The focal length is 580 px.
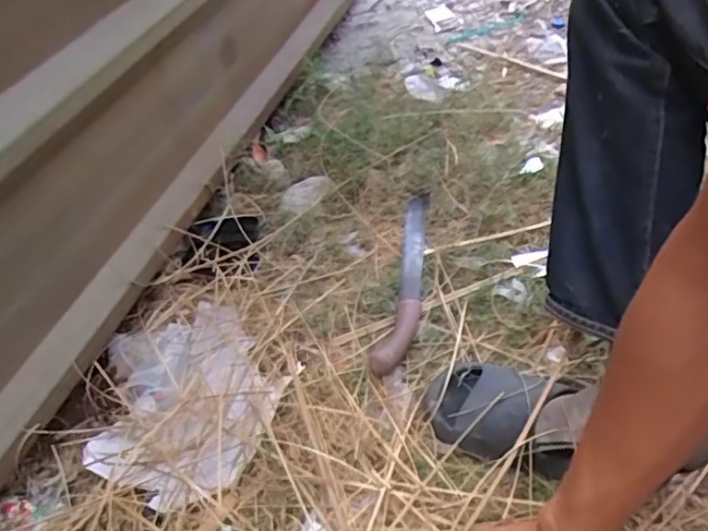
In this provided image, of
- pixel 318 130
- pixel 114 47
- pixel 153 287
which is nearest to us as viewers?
pixel 114 47

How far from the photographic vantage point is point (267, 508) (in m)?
0.642

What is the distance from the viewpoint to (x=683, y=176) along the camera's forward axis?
51.6 centimetres

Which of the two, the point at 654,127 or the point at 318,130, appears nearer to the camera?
the point at 654,127

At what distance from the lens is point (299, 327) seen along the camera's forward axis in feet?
2.637

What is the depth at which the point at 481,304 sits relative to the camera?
813 millimetres

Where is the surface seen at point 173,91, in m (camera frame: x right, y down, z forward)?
(-0.286, -0.274, 0.933)

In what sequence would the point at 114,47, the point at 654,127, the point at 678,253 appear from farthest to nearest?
the point at 114,47 → the point at 654,127 → the point at 678,253

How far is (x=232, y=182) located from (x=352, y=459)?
1.786ft

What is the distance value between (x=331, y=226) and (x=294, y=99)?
0.422m

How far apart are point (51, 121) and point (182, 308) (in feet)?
1.028

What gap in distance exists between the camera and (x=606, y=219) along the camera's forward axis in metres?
0.558

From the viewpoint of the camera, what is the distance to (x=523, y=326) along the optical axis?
0.765 metres

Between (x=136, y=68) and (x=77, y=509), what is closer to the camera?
(x=77, y=509)

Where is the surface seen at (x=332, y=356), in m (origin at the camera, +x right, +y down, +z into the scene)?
(-0.029, 0.126, 0.791)

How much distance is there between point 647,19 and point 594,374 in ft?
1.406

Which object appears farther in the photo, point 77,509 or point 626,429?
point 77,509

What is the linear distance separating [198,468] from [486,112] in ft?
2.799

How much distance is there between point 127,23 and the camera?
2.569 ft

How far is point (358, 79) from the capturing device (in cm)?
130.5

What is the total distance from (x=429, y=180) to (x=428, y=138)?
118 mm

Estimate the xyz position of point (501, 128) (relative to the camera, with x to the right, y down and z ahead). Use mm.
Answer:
(286, -264, 1115)

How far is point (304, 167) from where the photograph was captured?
42.97 inches
